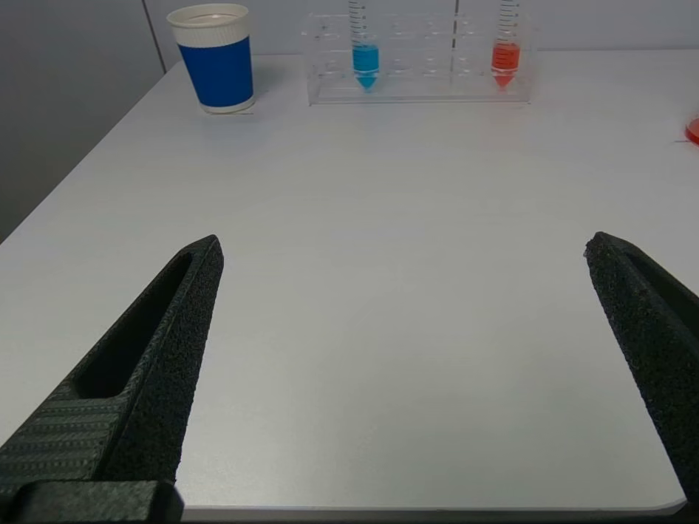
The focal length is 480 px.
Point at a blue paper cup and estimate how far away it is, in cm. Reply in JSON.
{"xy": [211, 30], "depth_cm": 45.1}
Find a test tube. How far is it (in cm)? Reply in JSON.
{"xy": [366, 56], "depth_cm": 50.0}
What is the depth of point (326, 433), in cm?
23.1
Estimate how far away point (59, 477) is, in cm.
6.3
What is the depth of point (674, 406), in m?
0.09
